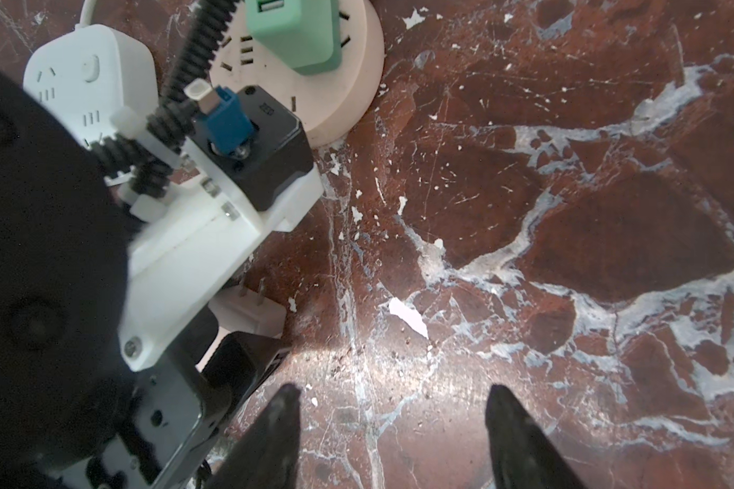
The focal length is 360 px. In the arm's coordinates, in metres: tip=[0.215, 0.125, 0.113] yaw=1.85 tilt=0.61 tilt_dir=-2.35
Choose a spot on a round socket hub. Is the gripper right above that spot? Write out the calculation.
Round socket hub: at (358, 86)
Spot straight below the gripper: (448, 305)
Offset right in the picture ~ -0.043 m
Offset up in the picture ~ 0.111 m
Picture right, in the arm's axes = (cos(yaw), sin(yaw)) = (cos(1.85), sin(1.85)) = (-0.276, 0.961)
Picture up, in the arm's axes = (-sin(yaw), cos(yaw)) = (-0.961, -0.276)
Move = offset right * picture right + offset up * picture up = -0.043 * (-0.276, 0.961) + 0.111 * (-0.961, -0.276) = (-0.095, -0.072) m
Goal = tip + move = (0.215, 0.125) + (-0.095, -0.072) = (0.120, 0.053) m
Distance to move = sqrt((-0.095)**2 + (-0.072)**2) = 0.119 m
Lined up (within 0.02 m)? 0.119 >= 0.02, so no
